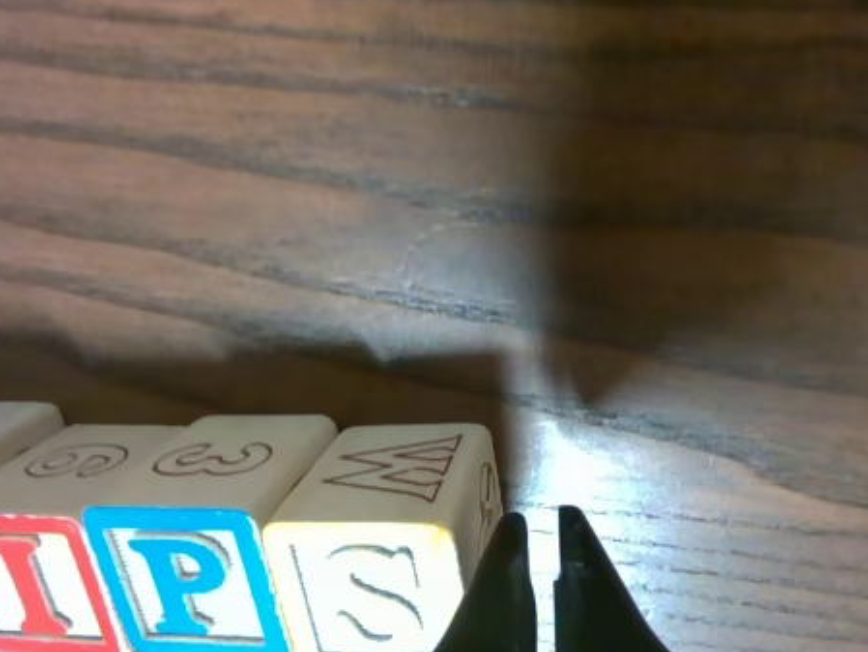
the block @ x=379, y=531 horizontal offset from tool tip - Left by 2.1 centimeters
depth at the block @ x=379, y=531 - 9.0 centimeters
